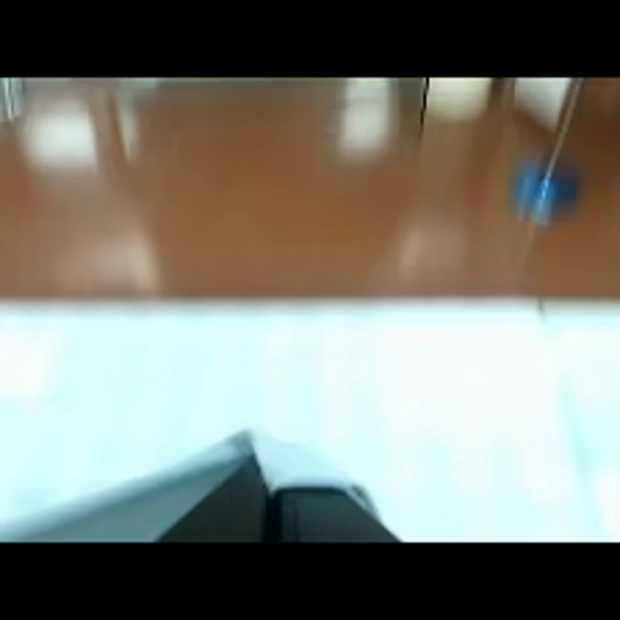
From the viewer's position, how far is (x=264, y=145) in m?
1.150

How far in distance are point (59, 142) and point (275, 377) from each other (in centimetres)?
67.9

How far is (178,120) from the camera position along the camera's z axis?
121.1 cm

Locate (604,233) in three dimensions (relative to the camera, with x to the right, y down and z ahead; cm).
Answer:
(50.5, -16.7, 95.9)

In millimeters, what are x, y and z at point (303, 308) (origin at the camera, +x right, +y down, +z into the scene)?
(48, -51, 893)

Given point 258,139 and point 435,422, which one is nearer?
point 435,422

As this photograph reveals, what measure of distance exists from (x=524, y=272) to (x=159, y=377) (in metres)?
0.540

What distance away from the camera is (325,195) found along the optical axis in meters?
1.053

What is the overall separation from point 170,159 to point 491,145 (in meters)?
0.568

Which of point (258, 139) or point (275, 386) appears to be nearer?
point (275, 386)

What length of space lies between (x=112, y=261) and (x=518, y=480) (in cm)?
64.5

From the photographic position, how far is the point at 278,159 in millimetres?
1123

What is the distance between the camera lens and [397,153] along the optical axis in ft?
3.657

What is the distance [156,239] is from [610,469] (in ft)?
2.296

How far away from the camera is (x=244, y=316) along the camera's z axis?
2.922 ft

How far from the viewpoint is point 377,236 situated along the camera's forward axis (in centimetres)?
98.1

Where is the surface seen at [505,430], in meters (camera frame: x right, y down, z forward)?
(0.279, 0.102, 0.751)

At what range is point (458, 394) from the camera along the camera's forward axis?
2.582 feet

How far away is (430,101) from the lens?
121.1 centimetres

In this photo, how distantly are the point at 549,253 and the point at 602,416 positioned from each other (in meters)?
0.289
